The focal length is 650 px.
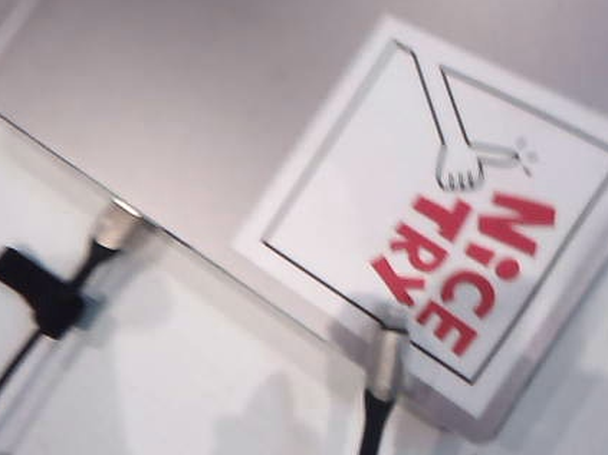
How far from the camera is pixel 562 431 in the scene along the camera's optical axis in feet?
0.610

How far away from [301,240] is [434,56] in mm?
71

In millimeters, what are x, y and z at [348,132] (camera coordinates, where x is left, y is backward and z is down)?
(-14, -206, -30)

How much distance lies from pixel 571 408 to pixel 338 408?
2.68 inches

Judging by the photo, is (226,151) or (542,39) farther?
(226,151)

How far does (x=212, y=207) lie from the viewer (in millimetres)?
213

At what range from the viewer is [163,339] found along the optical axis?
9.04 inches

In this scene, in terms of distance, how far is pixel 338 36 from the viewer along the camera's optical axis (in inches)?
8.44

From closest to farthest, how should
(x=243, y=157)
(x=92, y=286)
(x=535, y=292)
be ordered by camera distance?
(x=535, y=292)
(x=243, y=157)
(x=92, y=286)

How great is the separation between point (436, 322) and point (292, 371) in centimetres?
5.4

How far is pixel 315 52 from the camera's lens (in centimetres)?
21.5

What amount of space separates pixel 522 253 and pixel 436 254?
2.3 centimetres

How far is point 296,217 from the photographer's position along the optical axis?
8.04 inches

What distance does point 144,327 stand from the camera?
233mm

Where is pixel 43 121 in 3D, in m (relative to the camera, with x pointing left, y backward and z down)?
(0.096, -0.241, -0.039)

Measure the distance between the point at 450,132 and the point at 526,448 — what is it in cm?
9.4

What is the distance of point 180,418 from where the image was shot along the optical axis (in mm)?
221

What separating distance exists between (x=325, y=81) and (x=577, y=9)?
0.254 ft

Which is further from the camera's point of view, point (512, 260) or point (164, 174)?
point (164, 174)

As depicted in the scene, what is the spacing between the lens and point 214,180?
215mm

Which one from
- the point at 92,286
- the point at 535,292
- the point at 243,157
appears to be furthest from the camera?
the point at 92,286

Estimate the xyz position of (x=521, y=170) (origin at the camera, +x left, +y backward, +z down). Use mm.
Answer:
(-62, -188, -16)

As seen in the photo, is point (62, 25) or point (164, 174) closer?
point (164, 174)
